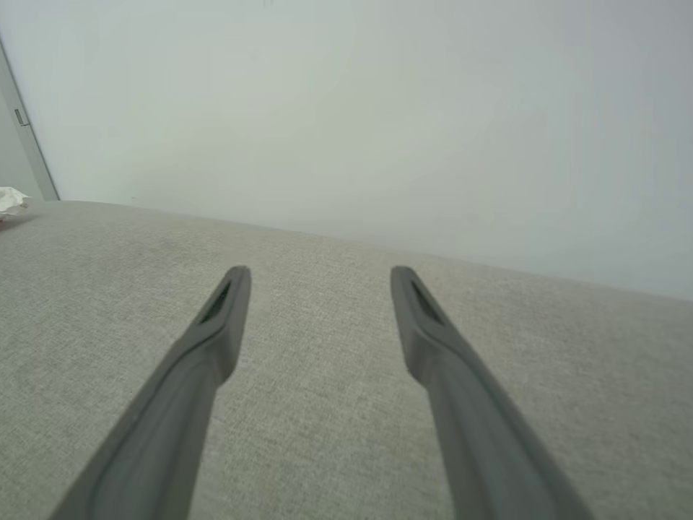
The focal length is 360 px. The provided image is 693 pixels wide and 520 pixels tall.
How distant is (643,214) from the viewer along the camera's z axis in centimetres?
42.4

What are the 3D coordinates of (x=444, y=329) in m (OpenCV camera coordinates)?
(0.022, 0.016, 0.083)

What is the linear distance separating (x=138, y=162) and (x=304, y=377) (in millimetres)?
675

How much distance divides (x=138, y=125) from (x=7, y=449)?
639 millimetres

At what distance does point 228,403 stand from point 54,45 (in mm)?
836

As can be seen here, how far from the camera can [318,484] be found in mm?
143

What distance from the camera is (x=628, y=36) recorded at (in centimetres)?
36.1

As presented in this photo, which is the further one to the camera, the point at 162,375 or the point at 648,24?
the point at 648,24

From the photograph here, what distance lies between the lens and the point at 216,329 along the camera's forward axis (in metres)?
0.081

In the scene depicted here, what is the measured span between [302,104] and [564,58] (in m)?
0.321

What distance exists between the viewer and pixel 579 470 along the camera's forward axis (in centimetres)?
15.3

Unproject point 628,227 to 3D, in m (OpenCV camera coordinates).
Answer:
(0.334, -0.039, 0.435)

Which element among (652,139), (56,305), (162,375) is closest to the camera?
(162,375)

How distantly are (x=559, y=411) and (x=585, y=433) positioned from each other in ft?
0.045

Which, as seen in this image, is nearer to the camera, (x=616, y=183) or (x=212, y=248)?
(x=212, y=248)

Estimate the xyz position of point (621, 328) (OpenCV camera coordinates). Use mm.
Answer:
(183, 45, 244)

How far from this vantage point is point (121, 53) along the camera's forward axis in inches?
22.44

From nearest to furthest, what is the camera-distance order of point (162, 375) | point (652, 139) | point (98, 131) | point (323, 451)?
point (162, 375)
point (323, 451)
point (652, 139)
point (98, 131)

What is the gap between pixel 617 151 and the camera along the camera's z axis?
407 mm

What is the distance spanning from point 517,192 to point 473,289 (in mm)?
239

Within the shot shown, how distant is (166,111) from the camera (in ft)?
1.940

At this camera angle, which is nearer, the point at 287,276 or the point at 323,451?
the point at 323,451

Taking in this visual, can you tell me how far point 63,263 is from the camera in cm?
29.8
